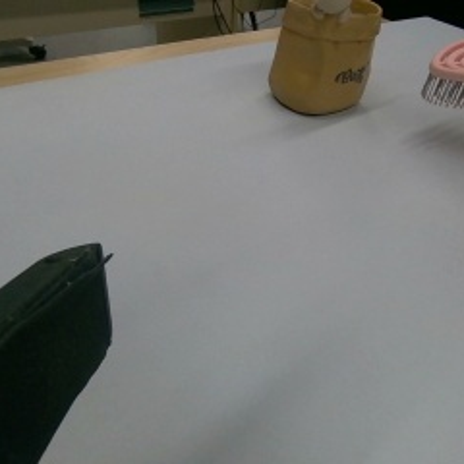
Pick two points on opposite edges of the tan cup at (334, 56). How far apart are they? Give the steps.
True span ≈ 7.8 cm
Endpoints: (276, 43), (370, 65)
Apparent span = √((370 − 276)² + (65 − 43)²) = 97 px
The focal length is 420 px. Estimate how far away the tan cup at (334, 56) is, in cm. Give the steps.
Depth = focal length × true span / apparent span = 420 × 7.8 / 97 = 33.8 cm
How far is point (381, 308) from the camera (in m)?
0.20
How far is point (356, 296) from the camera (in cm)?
20.3
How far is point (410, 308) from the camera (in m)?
0.20
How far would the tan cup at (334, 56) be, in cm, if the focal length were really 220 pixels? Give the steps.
Depth = focal length × true span / apparent span = 220 × 7.8 / 97 = 17.7 cm
